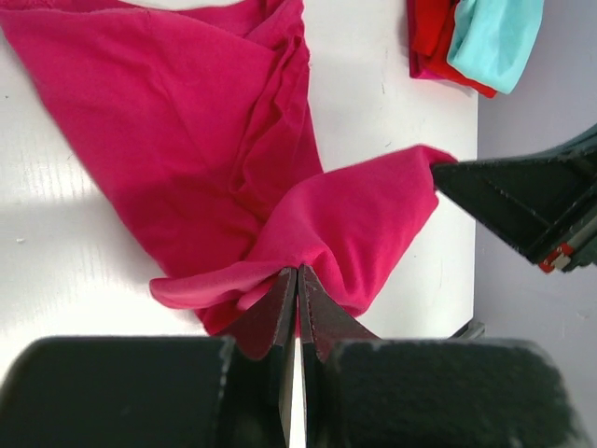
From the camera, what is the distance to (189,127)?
268 millimetres

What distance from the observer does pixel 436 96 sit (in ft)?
1.75

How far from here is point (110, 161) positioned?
24.0cm

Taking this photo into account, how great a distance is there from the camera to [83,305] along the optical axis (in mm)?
245

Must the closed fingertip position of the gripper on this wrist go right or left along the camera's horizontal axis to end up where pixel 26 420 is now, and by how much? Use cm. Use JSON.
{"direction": "left", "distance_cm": 2.0}

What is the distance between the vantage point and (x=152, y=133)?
253mm

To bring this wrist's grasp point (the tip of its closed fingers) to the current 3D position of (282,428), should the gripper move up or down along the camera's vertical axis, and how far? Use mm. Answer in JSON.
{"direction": "down", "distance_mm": 20}

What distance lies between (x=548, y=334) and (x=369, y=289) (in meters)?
0.67

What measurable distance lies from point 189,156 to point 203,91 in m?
0.05

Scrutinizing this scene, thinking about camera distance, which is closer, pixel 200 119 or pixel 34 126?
pixel 34 126

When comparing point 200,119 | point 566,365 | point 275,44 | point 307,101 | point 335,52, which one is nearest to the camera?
point 200,119

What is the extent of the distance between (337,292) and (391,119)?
0.36 metres

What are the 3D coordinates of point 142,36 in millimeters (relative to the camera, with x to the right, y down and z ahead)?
(-94, -125, 231)

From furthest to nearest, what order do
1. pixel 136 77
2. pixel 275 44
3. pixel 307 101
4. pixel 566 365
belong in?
pixel 566 365 → pixel 307 101 → pixel 275 44 → pixel 136 77

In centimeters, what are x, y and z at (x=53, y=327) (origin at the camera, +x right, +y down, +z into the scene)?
(-15.1, 5.9, 23.5)

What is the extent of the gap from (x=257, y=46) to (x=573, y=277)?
64.8cm

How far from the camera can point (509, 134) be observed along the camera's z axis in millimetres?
626

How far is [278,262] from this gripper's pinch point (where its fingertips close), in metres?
0.01

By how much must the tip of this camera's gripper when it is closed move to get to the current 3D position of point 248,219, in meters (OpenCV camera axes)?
(-0.033, -0.028, 0.143)

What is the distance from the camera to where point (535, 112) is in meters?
0.59

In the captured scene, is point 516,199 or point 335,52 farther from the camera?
point 335,52

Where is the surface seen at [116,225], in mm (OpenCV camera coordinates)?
(-120, -6, 253)

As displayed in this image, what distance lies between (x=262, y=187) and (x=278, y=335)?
9.19 inches

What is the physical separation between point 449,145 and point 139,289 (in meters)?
0.51

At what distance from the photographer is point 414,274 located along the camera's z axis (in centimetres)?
54.5

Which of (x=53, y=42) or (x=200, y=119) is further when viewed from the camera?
(x=200, y=119)

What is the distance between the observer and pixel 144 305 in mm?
274
